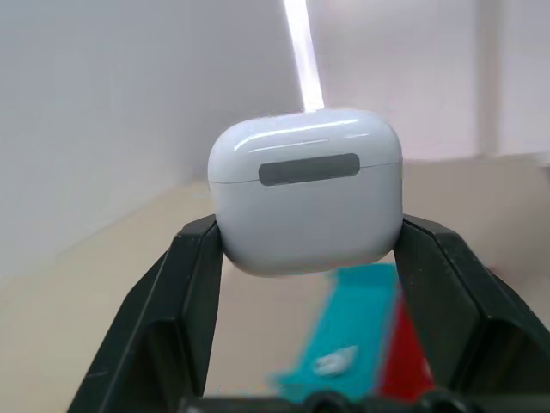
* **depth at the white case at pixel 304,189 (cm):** 8
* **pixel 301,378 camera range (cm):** 26
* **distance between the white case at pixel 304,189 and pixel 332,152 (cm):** 1
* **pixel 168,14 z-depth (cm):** 87
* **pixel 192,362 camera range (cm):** 6
